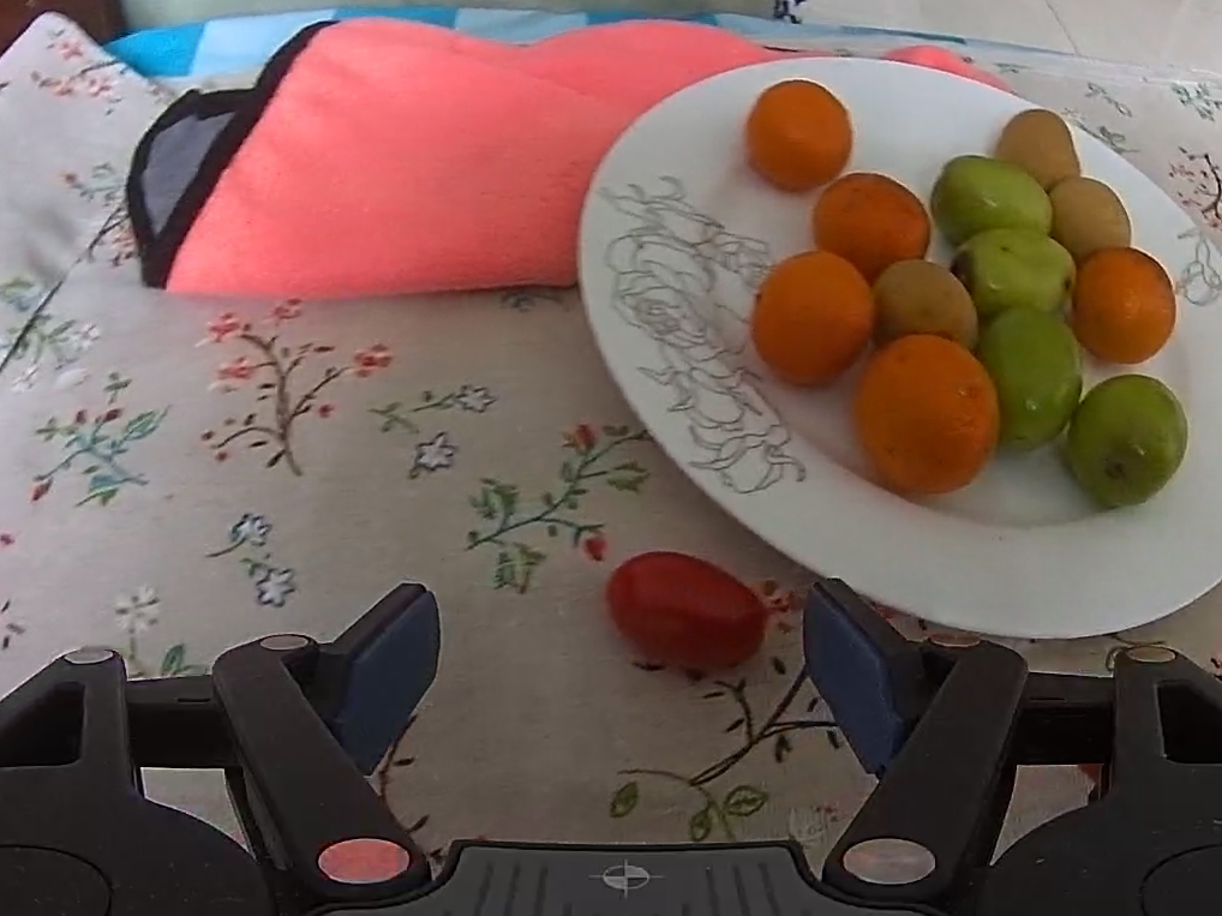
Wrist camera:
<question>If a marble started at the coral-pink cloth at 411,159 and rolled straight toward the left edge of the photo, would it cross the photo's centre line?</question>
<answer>no</answer>
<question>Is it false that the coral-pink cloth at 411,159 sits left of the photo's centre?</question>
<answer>no</answer>
